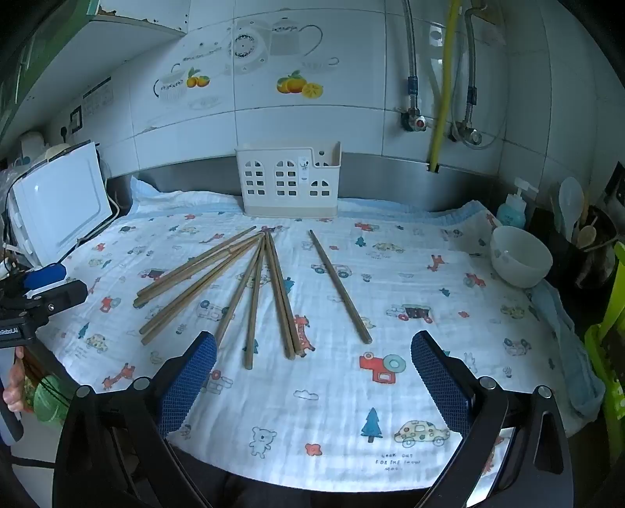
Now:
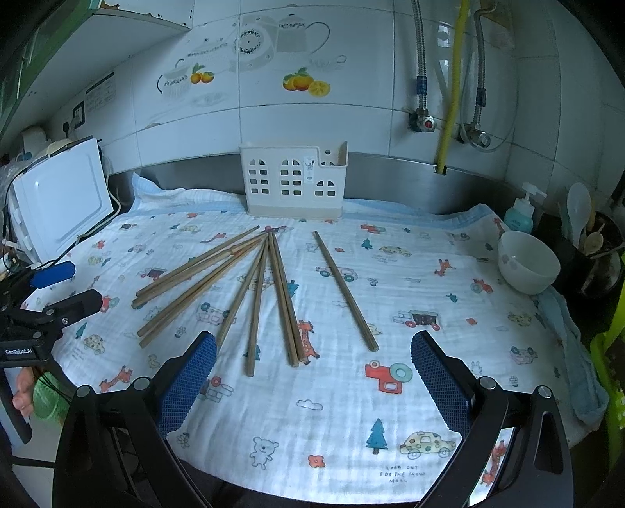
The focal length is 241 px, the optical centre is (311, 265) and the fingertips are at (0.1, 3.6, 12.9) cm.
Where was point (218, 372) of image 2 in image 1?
[219, 365]
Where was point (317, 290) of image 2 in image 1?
[313, 286]
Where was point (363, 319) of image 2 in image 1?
[357, 313]
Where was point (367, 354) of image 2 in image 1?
[362, 346]
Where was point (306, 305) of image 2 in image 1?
[302, 300]
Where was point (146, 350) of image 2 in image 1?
[148, 347]
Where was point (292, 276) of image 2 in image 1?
[289, 273]
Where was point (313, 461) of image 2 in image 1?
[310, 449]
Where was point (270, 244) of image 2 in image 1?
[267, 243]
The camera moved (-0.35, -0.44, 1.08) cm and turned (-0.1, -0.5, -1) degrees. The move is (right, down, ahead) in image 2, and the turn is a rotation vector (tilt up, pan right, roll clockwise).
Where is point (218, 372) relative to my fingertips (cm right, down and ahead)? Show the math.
Same point in image 1: (219, 365)
Lens distortion: too large to triangulate
Depth ≈ 20.0 cm
Right of the camera ≈ -8.8 cm
Down from the camera ≈ 10.1 cm
From the fingertips = (right, down, depth) − fingertips = (-8.8, 10.1, 20.0) − (0.1, 3.6, 12.9) = (-8.9, 6.5, 7.1) cm
Would closing now pinch that exact spot? no
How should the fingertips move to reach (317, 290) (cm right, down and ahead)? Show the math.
Same point in image 1: (313, 286)
Lens distortion: small
Corrected for the turn = (313, 286) rotated by (0.1, 0.5, 1) degrees = (315, 286)
Parallax in y = 286 − 290 = -4 px, too small to triangulate
Depth ≈ 29.4 cm
Right of the camera = (x − centre x) × depth ÷ focal length = (317 − 311) × 29.4 ÷ 241 = 0.7 cm
Down from the camera = (y − centre y) × depth ÷ focal length = (290 − 265) × 29.4 ÷ 241 = 3.0 cm
From the fingertips = (right, down, depth) − fingertips = (0.7, 3.0, 29.4) − (0.1, 3.6, 12.9) = (0.6, -0.6, 16.5) cm
Would closing now pinch that exact spot? no
